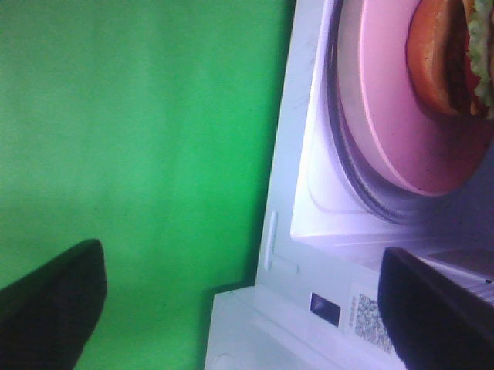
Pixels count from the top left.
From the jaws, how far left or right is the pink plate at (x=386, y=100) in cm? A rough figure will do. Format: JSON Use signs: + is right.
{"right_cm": 11}
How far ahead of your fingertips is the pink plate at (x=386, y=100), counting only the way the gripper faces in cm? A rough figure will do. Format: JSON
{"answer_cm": 19}
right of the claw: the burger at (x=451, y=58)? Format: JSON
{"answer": true}
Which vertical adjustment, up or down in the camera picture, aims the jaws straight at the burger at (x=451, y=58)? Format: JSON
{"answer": "up"}
